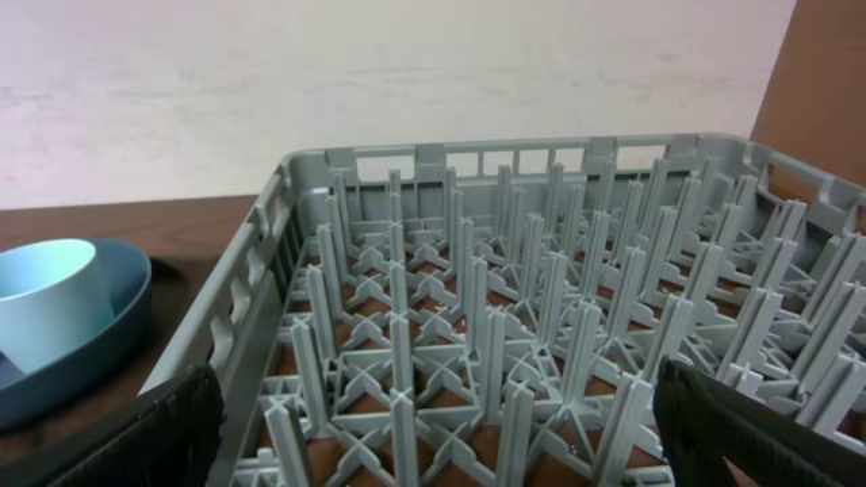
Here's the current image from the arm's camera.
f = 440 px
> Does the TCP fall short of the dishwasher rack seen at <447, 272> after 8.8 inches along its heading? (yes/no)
yes
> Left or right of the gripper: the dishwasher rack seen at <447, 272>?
right
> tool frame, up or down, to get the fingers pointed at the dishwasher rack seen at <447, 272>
down
